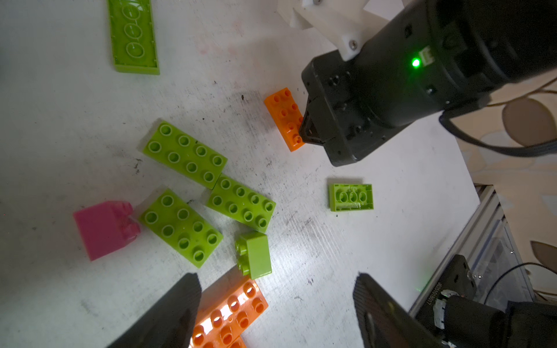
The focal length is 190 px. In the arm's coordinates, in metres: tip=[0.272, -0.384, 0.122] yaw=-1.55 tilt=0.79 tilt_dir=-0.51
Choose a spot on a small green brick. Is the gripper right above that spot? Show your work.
Small green brick: at (254, 254)
Going straight down, the gripper lands at: (229, 249)
Error right in the image ≈ 0.014 m
Error up in the image ≈ 0.000 m
Image right, in the arm's axes = (cos(yaw), sin(yaw)) = (cos(-1.55), sin(-1.55)) = (0.021, -1.000)
Image up, in the arm's axes = (-sin(yaw), cos(yaw)) = (1.000, 0.021)
Move = error right * image right + error up * image up = 0.014 * (0.021, -1.000) + 0.000 * (1.000, 0.021) = (0.000, -0.014) m
New position = tip + move = (0.272, -0.384) + (0.000, -0.014) = (0.272, -0.398) m
Length of the move = sqrt(0.000^2 + (-0.014)^2) = 0.014 m
Lined up (within 0.02 m)? 0.014 < 0.02, so yes
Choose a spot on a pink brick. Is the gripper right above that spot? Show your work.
Pink brick: at (105, 228)
Going straight down, the gripper lands at: (229, 249)
Error right in the image ≈ -0.088 m
Error up in the image ≈ 0.024 m
Image right, in the arm's axes = (cos(yaw), sin(yaw)) = (cos(-1.55), sin(-1.55)) = (0.021, -1.000)
Image up, in the arm's axes = (-sin(yaw), cos(yaw)) = (1.000, 0.021)
Move = error right * image right + error up * image up = -0.088 * (0.021, -1.000) + 0.024 * (1.000, 0.021) = (0.022, 0.089) m
New position = tip + move = (0.272, -0.384) + (0.022, 0.089) = (0.294, -0.295) m
Length of the move = sqrt(0.022^2 + 0.089^2) = 0.092 m
Lined up (within 0.02 m)? 0.092 >= 0.02, so no
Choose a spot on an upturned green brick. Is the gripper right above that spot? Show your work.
Upturned green brick: at (351, 197)
Going straight down, the gripper lands at: (229, 249)
Error right in the image ≈ 0.148 m
Error up in the image ≈ 0.049 m
Image right, in the arm's axes = (cos(yaw), sin(yaw)) = (cos(-1.55), sin(-1.55)) = (0.021, -1.000)
Image up, in the arm's axes = (-sin(yaw), cos(yaw)) = (1.000, 0.021)
Move = error right * image right + error up * image up = 0.148 * (0.021, -1.000) + 0.049 * (1.000, 0.021) = (0.052, -0.147) m
New position = tip + move = (0.272, -0.384) + (0.052, -0.147) = (0.324, -0.531) m
Length of the move = sqrt(0.052^2 + (-0.147)^2) = 0.156 m
Lined up (within 0.02 m)? 0.156 >= 0.02, so no
